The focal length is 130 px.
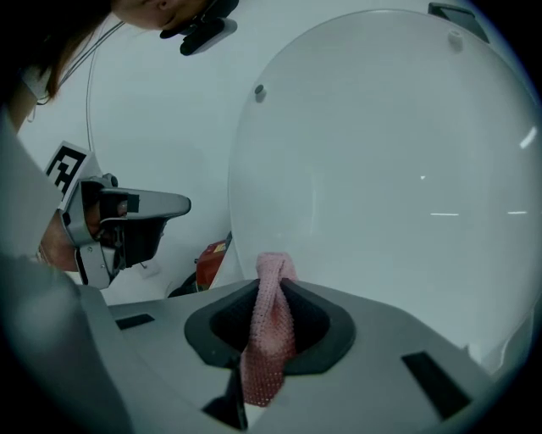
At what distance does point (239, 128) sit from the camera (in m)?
0.163

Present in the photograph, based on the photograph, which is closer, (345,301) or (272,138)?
(345,301)

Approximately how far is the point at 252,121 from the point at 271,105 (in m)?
0.033

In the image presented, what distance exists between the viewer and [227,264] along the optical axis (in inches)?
7.33

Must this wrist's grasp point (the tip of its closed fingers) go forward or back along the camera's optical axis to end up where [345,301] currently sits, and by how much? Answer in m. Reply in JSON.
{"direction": "back", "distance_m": 0.044}

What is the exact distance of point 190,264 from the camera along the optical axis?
55.4 centimetres

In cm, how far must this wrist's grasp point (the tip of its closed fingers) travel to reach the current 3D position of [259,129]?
16.8

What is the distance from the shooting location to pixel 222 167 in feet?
2.287

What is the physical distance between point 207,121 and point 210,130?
0.179 feet

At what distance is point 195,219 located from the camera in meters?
0.587

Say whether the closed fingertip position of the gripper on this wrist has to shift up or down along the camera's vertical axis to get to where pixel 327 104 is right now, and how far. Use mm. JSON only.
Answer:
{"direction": "up", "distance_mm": 164}

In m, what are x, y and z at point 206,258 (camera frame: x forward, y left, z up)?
(0.375, 0.208, -0.135)

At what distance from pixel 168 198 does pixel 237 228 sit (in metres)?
0.096

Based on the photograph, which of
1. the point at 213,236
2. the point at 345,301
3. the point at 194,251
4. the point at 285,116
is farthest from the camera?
the point at 213,236

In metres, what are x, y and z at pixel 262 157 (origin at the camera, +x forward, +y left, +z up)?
(0.144, 0.011, 0.071)

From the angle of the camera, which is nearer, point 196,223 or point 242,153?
point 242,153

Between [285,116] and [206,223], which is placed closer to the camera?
[285,116]

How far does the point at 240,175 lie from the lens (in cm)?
16.4

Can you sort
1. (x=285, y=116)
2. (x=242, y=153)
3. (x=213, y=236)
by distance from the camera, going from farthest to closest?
(x=213, y=236)
(x=242, y=153)
(x=285, y=116)

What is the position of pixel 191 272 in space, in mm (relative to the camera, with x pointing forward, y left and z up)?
(556, 399, -279)

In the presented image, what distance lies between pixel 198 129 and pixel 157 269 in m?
0.728

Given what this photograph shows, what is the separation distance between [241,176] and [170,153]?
23.10 inches

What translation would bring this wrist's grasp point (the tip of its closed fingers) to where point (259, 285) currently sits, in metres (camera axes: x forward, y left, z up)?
(-0.011, 0.002, -0.002)

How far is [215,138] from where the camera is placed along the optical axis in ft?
2.126

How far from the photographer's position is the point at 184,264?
53.3cm

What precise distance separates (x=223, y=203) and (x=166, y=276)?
47.5 centimetres

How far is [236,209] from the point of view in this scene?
17.2cm
